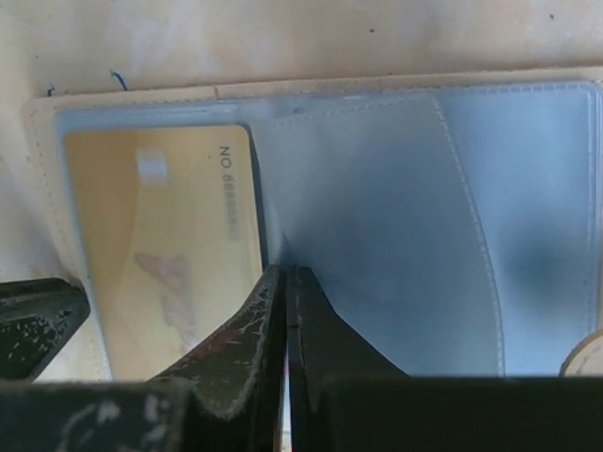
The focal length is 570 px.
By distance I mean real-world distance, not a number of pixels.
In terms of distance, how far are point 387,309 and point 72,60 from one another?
0.110 m

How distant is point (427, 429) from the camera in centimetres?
3.3

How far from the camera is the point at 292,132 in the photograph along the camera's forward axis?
13.8 cm

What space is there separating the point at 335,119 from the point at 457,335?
0.061 m

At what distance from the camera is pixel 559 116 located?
0.397ft

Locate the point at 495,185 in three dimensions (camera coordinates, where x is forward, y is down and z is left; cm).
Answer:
(12.8, -0.9, -4.4)

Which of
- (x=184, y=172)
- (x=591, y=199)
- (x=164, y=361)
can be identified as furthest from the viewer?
(x=164, y=361)

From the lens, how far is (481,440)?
32 millimetres

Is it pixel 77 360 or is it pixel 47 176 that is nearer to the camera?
pixel 47 176

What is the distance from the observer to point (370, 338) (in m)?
0.147

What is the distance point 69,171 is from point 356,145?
0.274ft

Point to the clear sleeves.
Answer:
[482, 235]

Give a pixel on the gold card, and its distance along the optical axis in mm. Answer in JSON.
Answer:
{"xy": [164, 235], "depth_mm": 155}

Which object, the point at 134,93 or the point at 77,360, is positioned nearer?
the point at 134,93

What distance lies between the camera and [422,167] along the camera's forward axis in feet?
0.428

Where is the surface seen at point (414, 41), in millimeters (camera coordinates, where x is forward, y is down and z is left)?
(127, -43, -26)

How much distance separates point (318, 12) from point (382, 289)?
0.069 meters

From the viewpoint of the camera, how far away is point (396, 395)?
1.33 inches

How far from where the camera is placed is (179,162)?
0.484 feet
